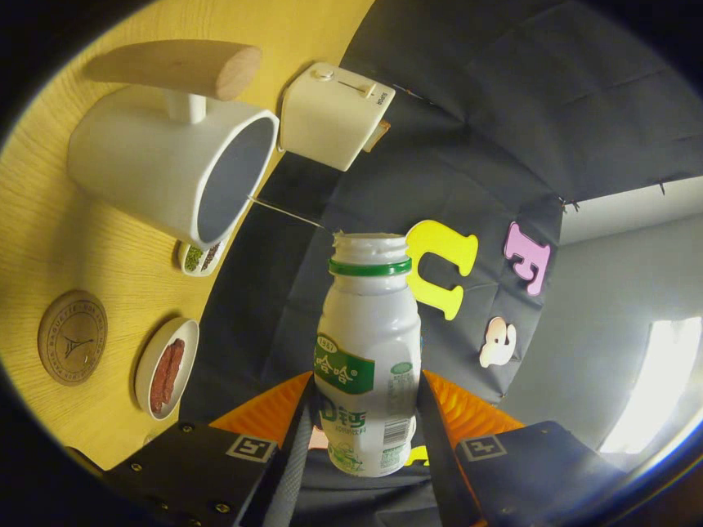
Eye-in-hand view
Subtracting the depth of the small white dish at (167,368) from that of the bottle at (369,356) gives -18.7 cm.
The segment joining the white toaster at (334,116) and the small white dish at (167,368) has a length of 53.1 cm.
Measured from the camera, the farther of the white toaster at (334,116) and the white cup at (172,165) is the white toaster.
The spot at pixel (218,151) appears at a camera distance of 8.2 cm.
